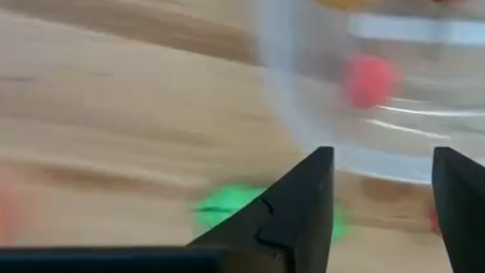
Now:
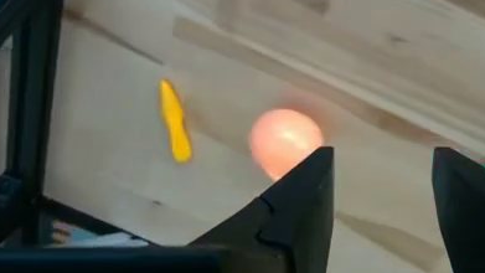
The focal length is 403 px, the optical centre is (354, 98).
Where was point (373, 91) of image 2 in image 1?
[29, 147]
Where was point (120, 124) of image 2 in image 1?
out of view
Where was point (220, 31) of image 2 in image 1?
out of view
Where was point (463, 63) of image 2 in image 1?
[114, 93]
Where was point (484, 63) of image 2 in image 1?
[138, 87]
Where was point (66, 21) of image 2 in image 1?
out of view
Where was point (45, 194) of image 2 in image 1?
out of view
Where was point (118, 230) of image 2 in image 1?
out of view
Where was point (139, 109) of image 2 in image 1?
out of view
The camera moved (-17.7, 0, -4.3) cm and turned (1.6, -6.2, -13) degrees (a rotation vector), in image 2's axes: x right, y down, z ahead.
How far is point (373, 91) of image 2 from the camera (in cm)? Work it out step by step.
Match in image 1: (29, 147)
Lens distortion: small
Without the rotation = (29, 147) rotated by (-1.6, 6.2, 13) degrees = (91, 90)
Parallax in x = 91 - 373 = -282 px
Pixels from centre = 91 - 354 = -263 px
Depth = (focal length * move right - pixels from centre * move ahead) / parallax = (403 * (-17.7) - (-263) * (-4.3)) / (-282) = (-7133.1 - 1130.9) / (-282) = -8264 / (-282) = 29.3 cm
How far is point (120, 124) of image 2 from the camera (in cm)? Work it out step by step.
Match in image 1: out of view, so can't triangulate
Depth ~ 32.9 cm
